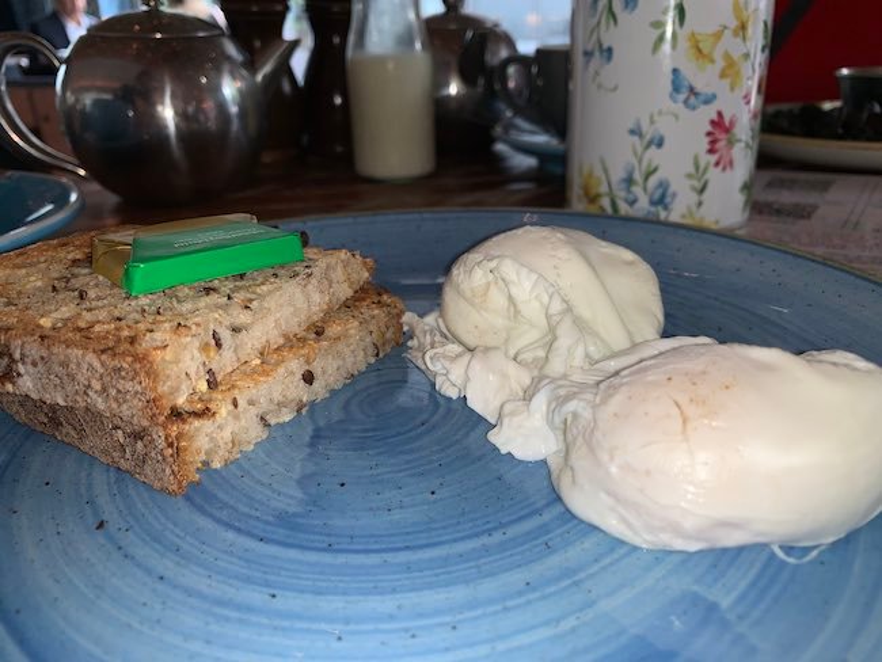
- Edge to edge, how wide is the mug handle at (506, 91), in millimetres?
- Best guess: 27 millimetres.
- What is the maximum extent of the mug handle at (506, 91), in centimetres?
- It comes to about 4.8 centimetres.
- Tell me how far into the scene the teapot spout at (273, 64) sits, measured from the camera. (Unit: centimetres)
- Estimated at 76.6 centimetres.
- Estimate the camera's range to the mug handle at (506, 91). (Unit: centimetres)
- Maybe 79.2 centimetres.
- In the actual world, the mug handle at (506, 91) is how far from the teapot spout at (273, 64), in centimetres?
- About 16.7 centimetres.
